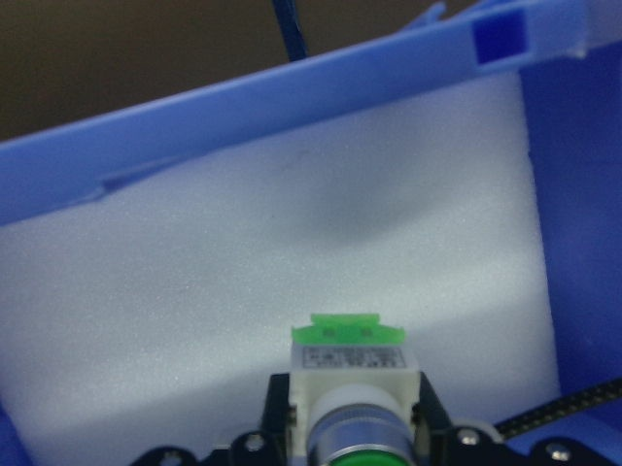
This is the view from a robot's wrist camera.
Find the depth of the spot at (269, 337). Round it.
Answer:
0.23 metres.
Find the depth of the button at (347, 383). Round it.
Answer:
0.13 metres.
Find the depth of the spot at (47, 274). Round it.
Answer:
0.22 metres.
Find the depth of the spot at (513, 107). Round it.
Answer:
0.22 metres.
Find the depth of the spot at (267, 166). Round it.
Answer:
0.22 metres.
Find the depth of the spot at (209, 20). Round it.
Answer:
0.21 metres.
